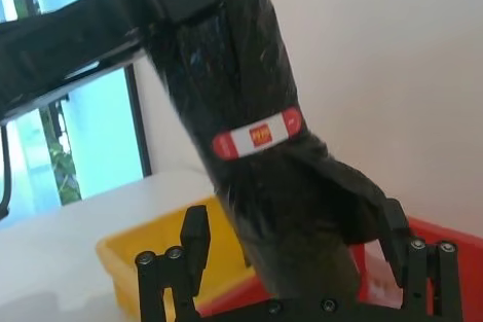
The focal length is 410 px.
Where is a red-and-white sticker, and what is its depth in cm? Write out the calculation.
Pixel: (244, 141)
Opposite edges: (215, 151), (301, 120)
Size in pixels = sqrt((301 - 215)^2 + (151 - 120)^2) = 91 px
Actual size ≈ 3.7 cm
Distance = focal length * actual size / size in pixels = 410 * 3.7 / 91 = 16.7 cm
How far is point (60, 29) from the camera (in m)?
0.128
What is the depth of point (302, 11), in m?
0.533
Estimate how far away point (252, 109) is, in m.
0.154
